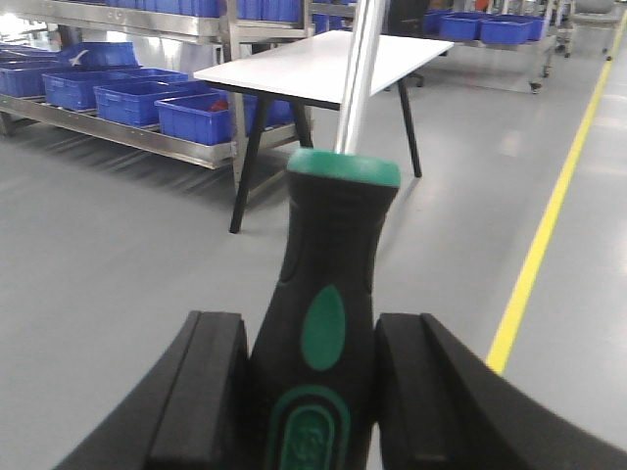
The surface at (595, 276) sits 190 centimetres from the camera.
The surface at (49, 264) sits 195 centimetres from the camera.
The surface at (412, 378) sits 9 centimetres from the camera.
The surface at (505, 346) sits 157 centimetres from the camera.
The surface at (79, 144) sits 306 centimetres from the camera.
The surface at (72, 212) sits 231 centimetres from the camera.
